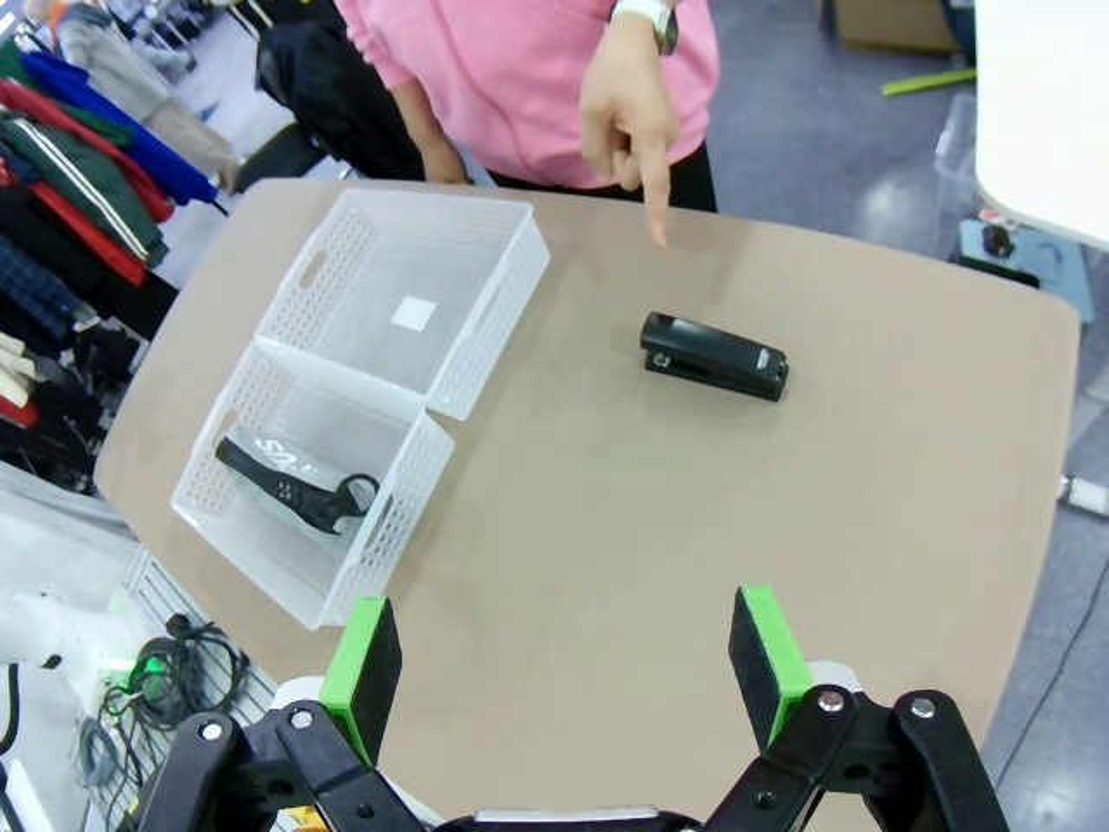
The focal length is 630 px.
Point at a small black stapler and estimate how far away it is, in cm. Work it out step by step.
Location: (714, 356)
Edge pixels: (640, 337), (788, 377)
Apparent size = sqrt((788 - 640)**2 + (377 - 337)**2) = 153 px
True size ~ 11.9 cm
Depth = focal length * true size / apparent size = 630 * 11.9 / 153 = 49.0 cm
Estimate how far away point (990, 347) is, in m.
0.420
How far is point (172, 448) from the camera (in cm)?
77.7
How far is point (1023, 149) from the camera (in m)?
0.468
